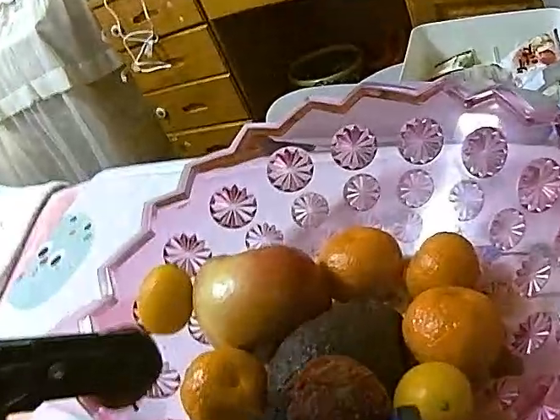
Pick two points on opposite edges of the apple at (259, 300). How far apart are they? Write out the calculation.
Actual size: about 6.5 cm
Endpoints: (195, 318), (327, 283)
Size in pixels = sqrt((327 - 195)^2 + (318 - 283)^2) = 137 px
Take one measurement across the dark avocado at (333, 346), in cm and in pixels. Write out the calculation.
Actual size: about 5.2 cm
Endpoints: (278, 347), (403, 346)
Size in pixels = sqrt((403 - 278)^2 + (347 - 346)^2) = 125 px
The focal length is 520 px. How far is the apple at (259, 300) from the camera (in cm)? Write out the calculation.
Depth = focal length * actual size / size in pixels = 520 * 6.5 / 137 = 24.7 cm
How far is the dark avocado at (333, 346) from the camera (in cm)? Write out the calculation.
Depth = focal length * actual size / size in pixels = 520 * 5.2 / 125 = 21.6 cm
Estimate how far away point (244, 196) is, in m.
0.32
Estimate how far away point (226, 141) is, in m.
1.44
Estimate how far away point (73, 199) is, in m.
0.77
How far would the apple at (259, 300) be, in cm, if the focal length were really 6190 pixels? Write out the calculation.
Depth = focal length * actual size / size in pixels = 6190 * 6.5 / 137 = 293.7 cm
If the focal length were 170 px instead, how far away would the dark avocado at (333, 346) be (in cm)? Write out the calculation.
Depth = focal length * actual size / size in pixels = 170 * 5.2 / 125 = 7.1 cm
